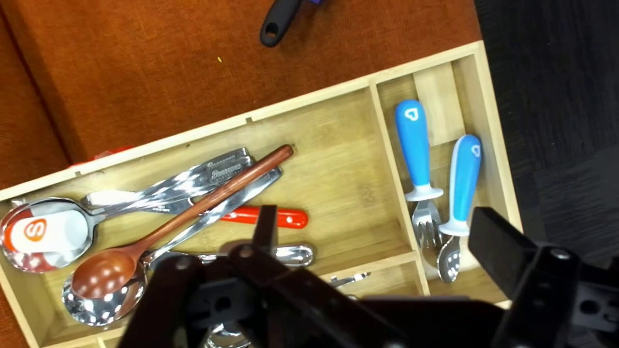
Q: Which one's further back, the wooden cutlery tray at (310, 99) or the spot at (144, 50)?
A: The spot at (144, 50)
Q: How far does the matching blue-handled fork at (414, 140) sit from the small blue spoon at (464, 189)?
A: 62 millimetres
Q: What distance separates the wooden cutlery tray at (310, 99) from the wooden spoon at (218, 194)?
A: 120 millimetres
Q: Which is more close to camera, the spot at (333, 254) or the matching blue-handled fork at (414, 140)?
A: The matching blue-handled fork at (414, 140)
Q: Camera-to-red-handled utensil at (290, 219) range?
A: 333 millimetres
